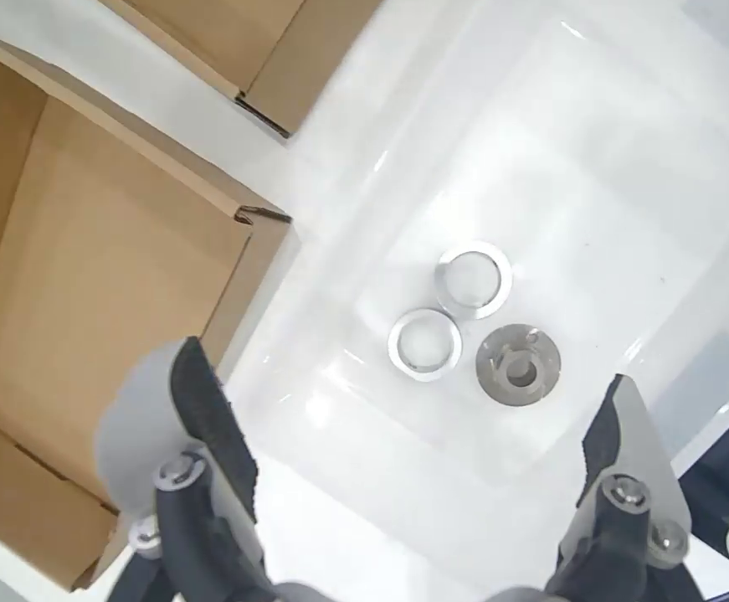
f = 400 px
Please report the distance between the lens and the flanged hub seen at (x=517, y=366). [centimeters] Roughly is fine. about 25 cm
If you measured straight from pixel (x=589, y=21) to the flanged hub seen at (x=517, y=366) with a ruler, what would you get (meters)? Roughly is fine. about 0.21 m
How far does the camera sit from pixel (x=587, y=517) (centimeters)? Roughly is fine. about 7 cm
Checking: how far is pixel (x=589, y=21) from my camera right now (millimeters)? about 237 mm
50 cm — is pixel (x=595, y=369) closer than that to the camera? yes
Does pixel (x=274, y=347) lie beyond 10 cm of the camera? yes
